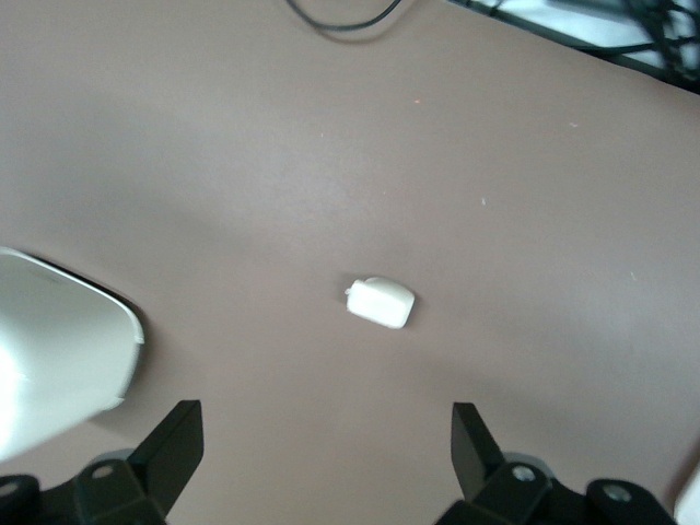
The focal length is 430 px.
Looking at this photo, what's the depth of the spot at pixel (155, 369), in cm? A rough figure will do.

49 cm, roughly.

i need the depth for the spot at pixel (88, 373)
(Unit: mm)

Estimated at 406 mm.

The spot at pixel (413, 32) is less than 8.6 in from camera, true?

No.

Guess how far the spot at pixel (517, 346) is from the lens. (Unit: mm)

It's 434 mm away.

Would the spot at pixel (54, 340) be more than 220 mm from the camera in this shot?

Yes.

